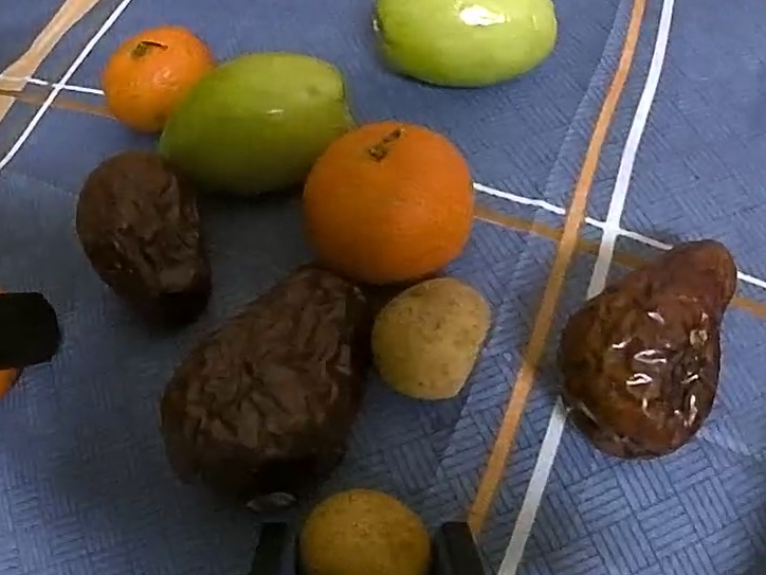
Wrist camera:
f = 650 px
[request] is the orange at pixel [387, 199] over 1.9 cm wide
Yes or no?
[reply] yes
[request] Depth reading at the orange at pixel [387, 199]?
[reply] Depth: 13.0 cm.
